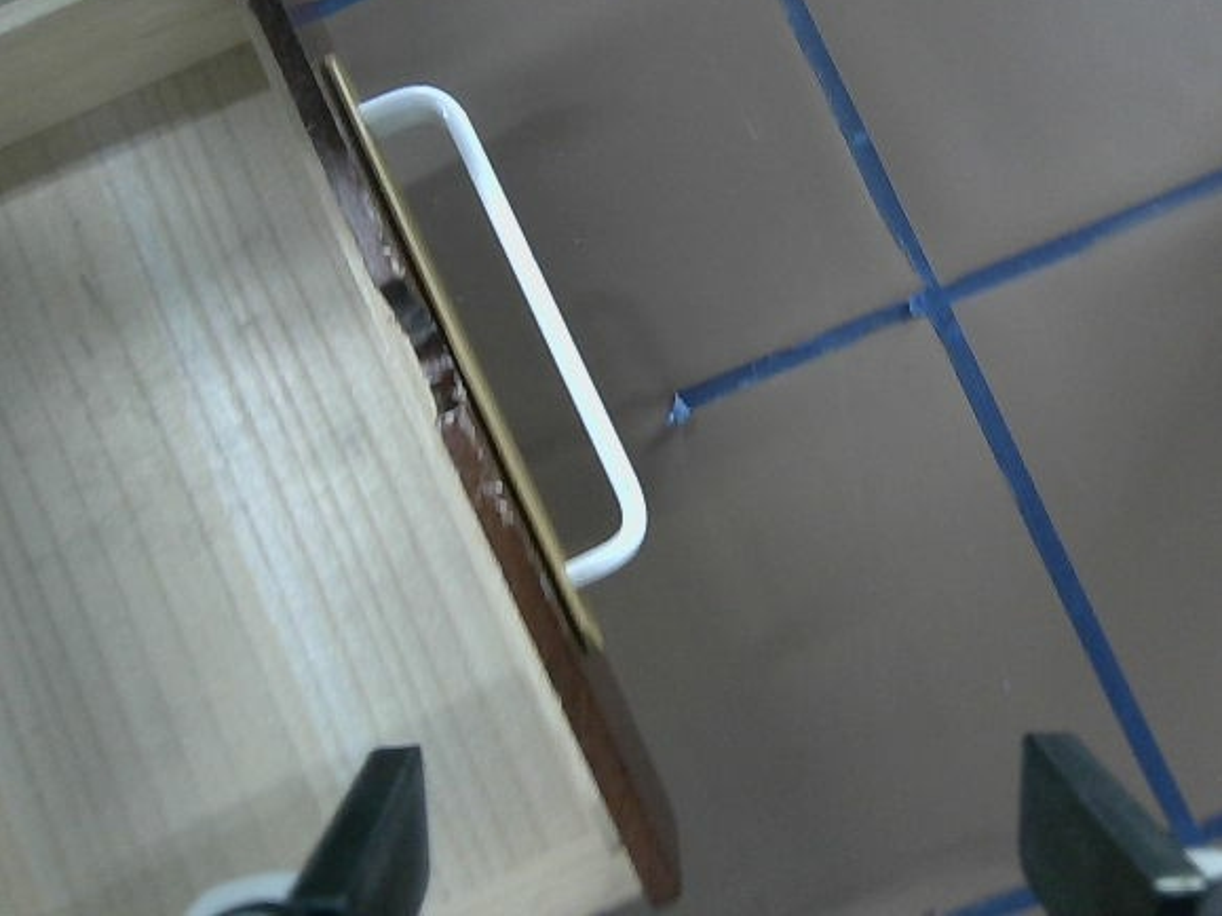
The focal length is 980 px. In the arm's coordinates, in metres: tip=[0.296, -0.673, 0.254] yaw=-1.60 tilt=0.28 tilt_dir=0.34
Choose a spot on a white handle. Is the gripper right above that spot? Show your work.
White handle: pixel (402, 108)
Spot straight below the gripper: (740, 635)
Gap right in the picture ≈ -0.099 m
Gap up in the picture ≈ 0.176 m
Picture right, in the arm's axes = (cos(yaw), sin(yaw)) = (cos(-1.60), sin(-1.60)) = (-0.029, -1.000)
Picture up, in the arm's axes = (-sin(yaw), cos(yaw)) = (1.000, -0.029)
Move = gap right × picture right + gap up × picture up = -0.099 × (-0.029, -1.000) + 0.176 × (1.000, -0.029) = (0.179, 0.094) m
Target = tip + move = (0.296, -0.673) + (0.179, 0.094) = (0.475, -0.579) m
Distance to move = √(0.179² + 0.094²) = 0.202 m
Lined up (within 0.02 m)? 0.202 ≥ 0.02, so no
